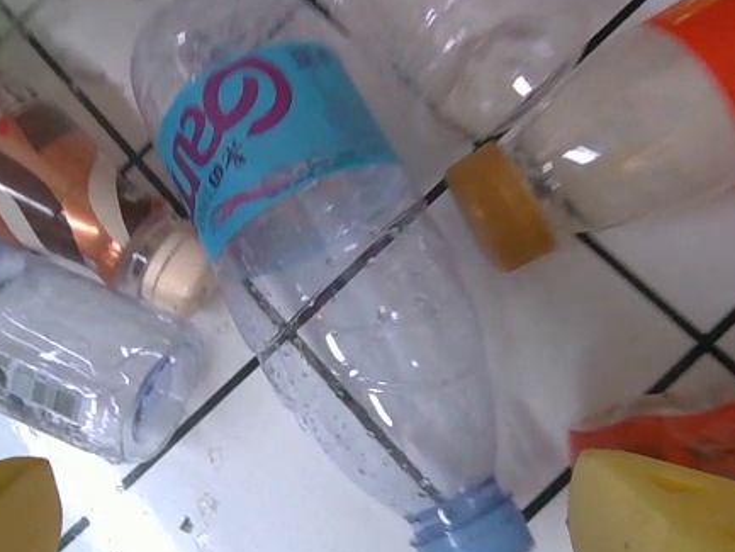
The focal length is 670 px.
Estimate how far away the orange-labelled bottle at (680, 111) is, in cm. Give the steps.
Physical size ≈ 5.6 cm
Edge pixels: (633, 28), (724, 189)
Apparent size = √((724 - 633)² + (189 - 28)²) = 185 px
Distance = focal length × physical size / apparent size = 670 × 5.6 / 185 = 20.3 cm
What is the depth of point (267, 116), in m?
0.195
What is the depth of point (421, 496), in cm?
18.2
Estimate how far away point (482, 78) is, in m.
0.257
